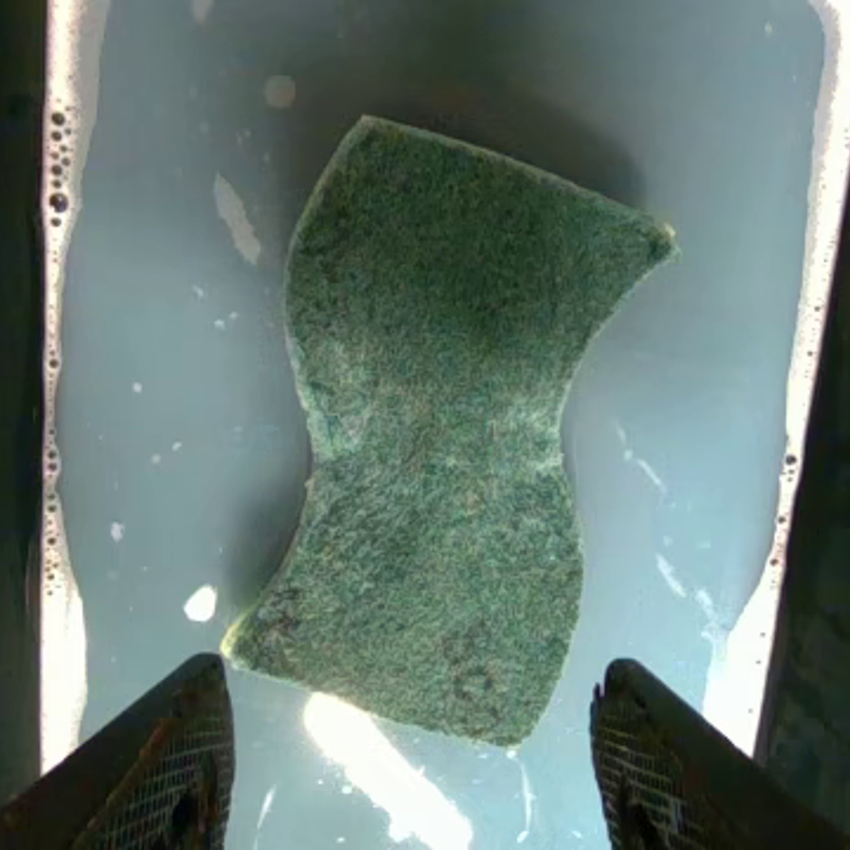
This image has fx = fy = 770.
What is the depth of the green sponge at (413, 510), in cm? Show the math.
Physical span ≈ 11.2 cm
Opposite edges: (362, 707), (505, 158)
Span in pixels = √((505 − 362)² + (707 − 158)²) = 567 px
Depth = focal length × physical span / span in pixels = 770 × 11.2 / 567 = 15.2 cm
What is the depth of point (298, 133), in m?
0.16
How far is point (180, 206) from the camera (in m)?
0.16
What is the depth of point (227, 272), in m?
0.17
